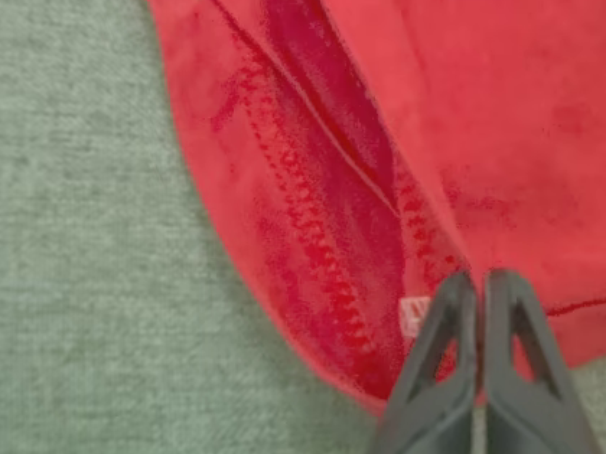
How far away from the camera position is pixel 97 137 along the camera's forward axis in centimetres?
12.4

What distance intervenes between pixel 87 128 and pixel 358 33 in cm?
4.9

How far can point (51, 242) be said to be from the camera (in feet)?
0.38

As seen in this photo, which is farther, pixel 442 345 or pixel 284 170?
pixel 284 170

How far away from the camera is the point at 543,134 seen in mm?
138

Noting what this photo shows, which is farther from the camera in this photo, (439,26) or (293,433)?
(439,26)

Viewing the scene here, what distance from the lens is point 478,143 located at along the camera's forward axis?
134mm

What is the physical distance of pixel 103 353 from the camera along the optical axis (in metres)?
0.11

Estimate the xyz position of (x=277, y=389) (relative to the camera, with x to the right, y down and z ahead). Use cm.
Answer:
(-0.4, 2.6, 11.3)

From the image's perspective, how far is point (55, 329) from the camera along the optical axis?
110 mm

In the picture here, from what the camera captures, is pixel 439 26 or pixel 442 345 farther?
pixel 439 26

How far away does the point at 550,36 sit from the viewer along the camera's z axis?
0.14 meters

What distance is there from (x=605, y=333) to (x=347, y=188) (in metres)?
0.06

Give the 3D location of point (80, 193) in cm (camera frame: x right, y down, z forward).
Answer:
(-3.4, -0.5, 12.0)

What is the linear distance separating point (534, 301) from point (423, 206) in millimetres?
34

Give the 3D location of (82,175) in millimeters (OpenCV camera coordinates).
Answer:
(-34, -8, 121)

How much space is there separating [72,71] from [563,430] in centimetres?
10.0

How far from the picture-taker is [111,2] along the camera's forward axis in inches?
5.42

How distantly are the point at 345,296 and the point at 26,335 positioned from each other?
0.156ft

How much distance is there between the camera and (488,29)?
5.50 inches

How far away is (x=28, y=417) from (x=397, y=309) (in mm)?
58
